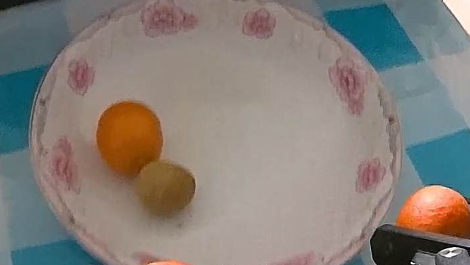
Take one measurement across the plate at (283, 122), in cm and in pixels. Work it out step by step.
Physical size ~ 18.1 cm
Opposite edges: (33, 107), (399, 171)
Size in the image = sqrt((399 - 33)**2 + (171 - 107)**2) = 372 px
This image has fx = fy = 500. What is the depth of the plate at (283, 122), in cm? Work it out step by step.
Depth = focal length * physical size / size in the image = 500 * 18.1 / 372 = 24.3 cm
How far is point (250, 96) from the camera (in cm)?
27.5
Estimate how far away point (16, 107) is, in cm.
27.9
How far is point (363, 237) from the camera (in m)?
0.203
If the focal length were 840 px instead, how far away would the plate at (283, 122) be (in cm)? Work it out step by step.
Depth = focal length * physical size / size in the image = 840 * 18.1 / 372 = 40.9 cm
